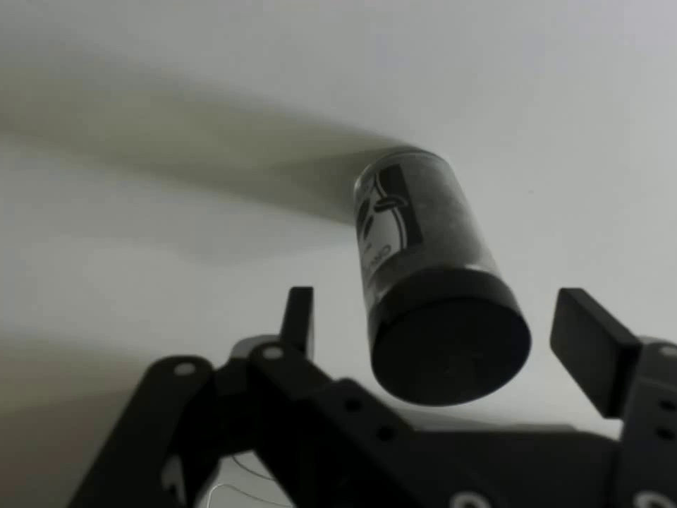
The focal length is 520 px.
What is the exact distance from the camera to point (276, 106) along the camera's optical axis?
190 mm

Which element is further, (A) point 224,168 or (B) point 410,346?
(A) point 224,168

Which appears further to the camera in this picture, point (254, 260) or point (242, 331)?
point (242, 331)

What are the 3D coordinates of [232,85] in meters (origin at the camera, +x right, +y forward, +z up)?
(-0.038, 0.185, 0.060)

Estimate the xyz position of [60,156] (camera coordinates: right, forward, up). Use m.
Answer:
(-0.107, 0.199, 0.037)

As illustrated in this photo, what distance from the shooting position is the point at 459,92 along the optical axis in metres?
0.189

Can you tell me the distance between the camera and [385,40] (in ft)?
0.583

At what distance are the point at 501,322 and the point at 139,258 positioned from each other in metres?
0.161

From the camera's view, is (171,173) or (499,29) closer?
(499,29)

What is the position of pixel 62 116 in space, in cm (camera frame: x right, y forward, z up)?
(-10.1, 18.9, 5.1)

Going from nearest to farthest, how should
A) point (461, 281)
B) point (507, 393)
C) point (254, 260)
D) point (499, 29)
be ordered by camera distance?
point (461, 281)
point (499, 29)
point (254, 260)
point (507, 393)

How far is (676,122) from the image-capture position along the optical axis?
0.200m

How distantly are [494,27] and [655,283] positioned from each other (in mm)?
152

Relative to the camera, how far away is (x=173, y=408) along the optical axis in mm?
97

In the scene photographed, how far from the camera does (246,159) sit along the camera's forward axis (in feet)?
0.663

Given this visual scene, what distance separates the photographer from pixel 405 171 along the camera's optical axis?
185 millimetres

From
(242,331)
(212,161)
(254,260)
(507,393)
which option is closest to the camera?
(212,161)

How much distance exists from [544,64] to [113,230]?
0.181 metres

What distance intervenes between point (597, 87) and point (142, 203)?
0.181 metres

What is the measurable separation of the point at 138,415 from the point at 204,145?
0.412 ft

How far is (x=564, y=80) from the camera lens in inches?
7.41

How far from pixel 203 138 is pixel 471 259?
113mm

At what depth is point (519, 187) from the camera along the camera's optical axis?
214 millimetres
